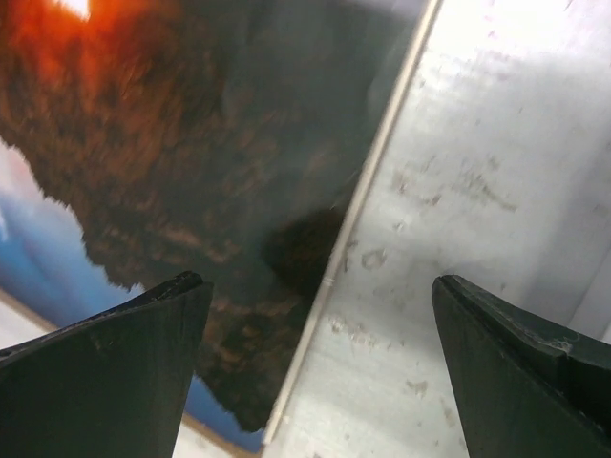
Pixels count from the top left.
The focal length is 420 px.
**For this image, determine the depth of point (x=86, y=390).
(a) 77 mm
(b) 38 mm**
(a)

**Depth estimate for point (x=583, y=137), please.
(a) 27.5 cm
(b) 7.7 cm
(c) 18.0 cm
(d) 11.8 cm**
(d)

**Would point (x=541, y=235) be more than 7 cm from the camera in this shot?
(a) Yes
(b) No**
(a)

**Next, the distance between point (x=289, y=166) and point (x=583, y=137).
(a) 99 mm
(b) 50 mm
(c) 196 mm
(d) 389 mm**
(a)

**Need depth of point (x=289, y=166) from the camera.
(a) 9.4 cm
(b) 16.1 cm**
(b)

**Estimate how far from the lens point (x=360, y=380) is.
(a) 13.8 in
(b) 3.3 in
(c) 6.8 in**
(c)

